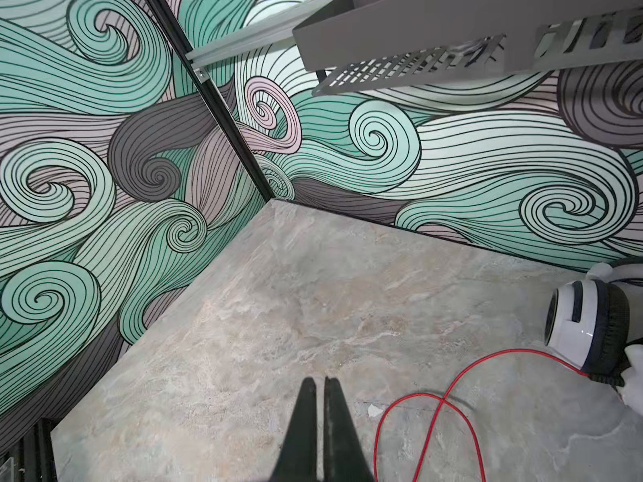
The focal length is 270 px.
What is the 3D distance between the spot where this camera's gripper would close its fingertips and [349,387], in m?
0.357

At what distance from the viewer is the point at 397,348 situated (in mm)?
425

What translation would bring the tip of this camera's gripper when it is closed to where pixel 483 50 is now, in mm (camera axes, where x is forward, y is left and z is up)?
(100, -119, 178)

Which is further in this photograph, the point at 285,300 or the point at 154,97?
the point at 154,97

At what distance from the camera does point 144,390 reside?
550 millimetres

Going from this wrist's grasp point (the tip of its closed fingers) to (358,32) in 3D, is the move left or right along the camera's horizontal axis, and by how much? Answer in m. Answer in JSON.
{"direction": "right", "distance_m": 0.033}

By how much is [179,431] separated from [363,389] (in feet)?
1.076

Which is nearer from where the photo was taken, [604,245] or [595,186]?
[595,186]

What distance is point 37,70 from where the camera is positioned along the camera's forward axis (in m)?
0.480

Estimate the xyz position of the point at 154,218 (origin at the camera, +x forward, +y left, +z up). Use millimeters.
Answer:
(676, 417, 54)

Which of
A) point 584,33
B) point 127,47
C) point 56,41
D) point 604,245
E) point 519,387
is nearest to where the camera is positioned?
point 584,33

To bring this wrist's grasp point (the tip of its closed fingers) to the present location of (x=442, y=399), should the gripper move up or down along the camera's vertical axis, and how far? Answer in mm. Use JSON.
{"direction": "down", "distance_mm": 144}

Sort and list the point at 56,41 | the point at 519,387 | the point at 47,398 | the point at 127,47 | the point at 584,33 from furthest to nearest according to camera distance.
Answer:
the point at 47,398, the point at 127,47, the point at 56,41, the point at 519,387, the point at 584,33

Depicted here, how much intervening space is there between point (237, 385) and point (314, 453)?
486 mm

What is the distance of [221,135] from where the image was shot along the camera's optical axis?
2.466 ft

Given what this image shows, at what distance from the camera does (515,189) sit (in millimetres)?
406

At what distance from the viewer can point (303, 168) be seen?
698 mm

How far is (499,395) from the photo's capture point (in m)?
0.344

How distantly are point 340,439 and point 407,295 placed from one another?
0.439 m

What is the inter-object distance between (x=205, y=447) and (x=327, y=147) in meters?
0.560

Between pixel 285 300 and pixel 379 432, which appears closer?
pixel 379 432

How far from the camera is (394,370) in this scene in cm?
40.6

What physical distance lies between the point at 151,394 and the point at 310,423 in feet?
2.040

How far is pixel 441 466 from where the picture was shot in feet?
1.053

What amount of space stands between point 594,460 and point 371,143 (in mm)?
485

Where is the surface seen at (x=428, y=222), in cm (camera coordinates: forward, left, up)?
(55.2, -21.7, 3.6)

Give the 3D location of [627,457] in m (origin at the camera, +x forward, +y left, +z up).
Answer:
(0.276, -0.306, -0.204)
